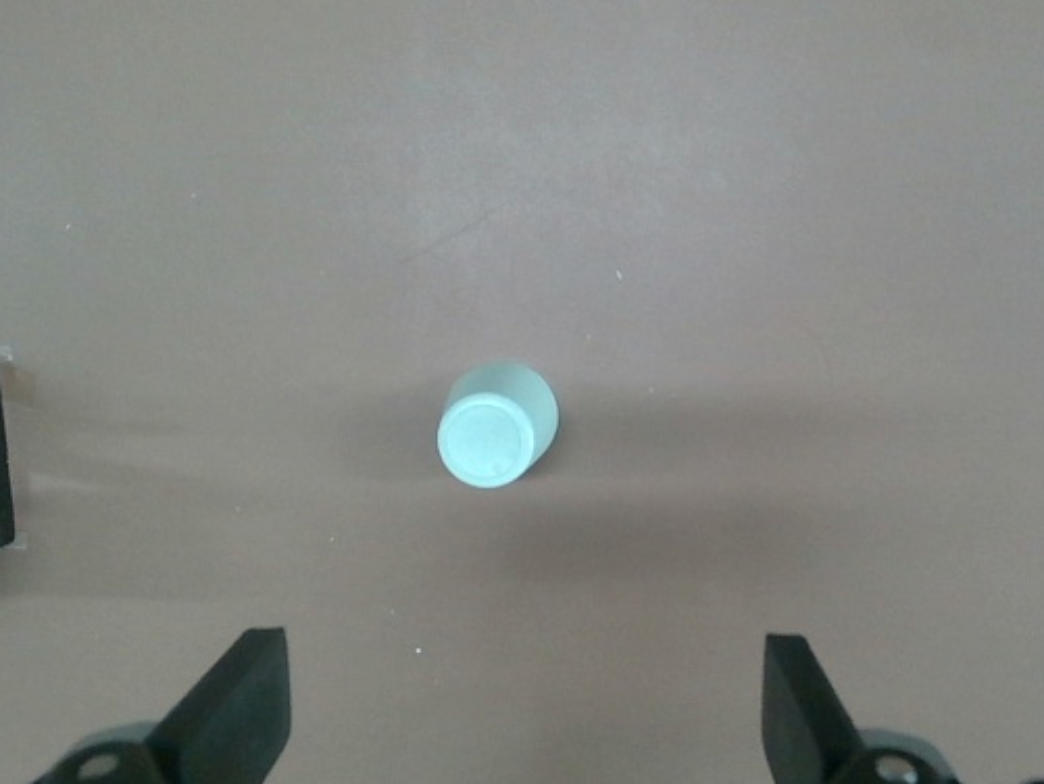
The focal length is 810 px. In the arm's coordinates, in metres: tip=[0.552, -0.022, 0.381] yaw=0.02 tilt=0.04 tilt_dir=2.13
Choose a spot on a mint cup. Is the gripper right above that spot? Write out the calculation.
Mint cup: at (494, 430)
Where the gripper would land: (578, 401)
Gap right in the image ~ -0.046 m
Gap up in the image ~ -0.006 m
Image right, in the arm's axes = (cos(yaw), sin(yaw)) = (cos(0.02), sin(0.02)) = (1.000, 0.020)
Image up, in the arm's axes = (-sin(yaw), cos(yaw)) = (-0.020, 1.000)
Move = gap right * image right + gap up * image up = -0.046 * (1.000, 0.020) + (-0.006) * (-0.020, 1.000) = (-0.046, -0.007) m
New position = tip + move = (0.552, -0.022) + (-0.046, -0.007) = (0.506, -0.029) m
Length of the move = sqrt((-0.046)**2 + (-0.007)**2) = 0.047 m
Lined up (within 0.02 m)? 0.047 >= 0.02, so no
